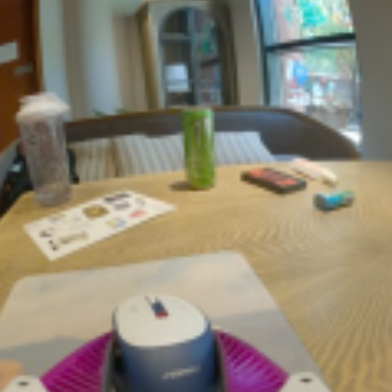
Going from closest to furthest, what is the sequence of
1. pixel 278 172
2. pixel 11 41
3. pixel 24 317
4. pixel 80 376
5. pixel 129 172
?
pixel 80 376, pixel 24 317, pixel 278 172, pixel 129 172, pixel 11 41

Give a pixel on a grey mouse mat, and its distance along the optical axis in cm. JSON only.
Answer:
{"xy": [80, 301], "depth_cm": 24.8}

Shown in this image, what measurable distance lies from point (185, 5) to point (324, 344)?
9.601 feet

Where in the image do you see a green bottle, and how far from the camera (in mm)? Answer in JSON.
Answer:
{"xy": [199, 146], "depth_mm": 524}

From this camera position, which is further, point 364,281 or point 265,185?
point 265,185

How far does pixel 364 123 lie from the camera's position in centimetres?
142.3

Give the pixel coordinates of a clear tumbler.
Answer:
[47, 146]

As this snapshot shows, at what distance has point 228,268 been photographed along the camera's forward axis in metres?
0.297

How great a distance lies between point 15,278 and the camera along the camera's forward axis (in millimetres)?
281

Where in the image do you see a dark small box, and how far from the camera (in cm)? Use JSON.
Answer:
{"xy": [278, 179], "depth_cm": 54.5}

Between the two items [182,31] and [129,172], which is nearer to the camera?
[129,172]

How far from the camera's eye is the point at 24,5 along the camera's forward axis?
2.199 m

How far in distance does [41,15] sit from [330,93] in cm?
284.4

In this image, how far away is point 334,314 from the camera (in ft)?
0.723

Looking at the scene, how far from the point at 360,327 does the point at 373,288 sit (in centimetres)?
6.6

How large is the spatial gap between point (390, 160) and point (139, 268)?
152.2 cm

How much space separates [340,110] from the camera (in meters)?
1.797

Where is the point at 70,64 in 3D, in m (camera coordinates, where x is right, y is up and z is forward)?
(-1.217, 1.388, 2.528)

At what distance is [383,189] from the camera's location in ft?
1.773

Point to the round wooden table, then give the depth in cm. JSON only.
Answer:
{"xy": [350, 271], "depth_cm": 27.8}

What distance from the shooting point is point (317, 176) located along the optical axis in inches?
23.20

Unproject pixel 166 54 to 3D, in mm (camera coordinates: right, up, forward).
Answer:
(-236, 1333, 2458)
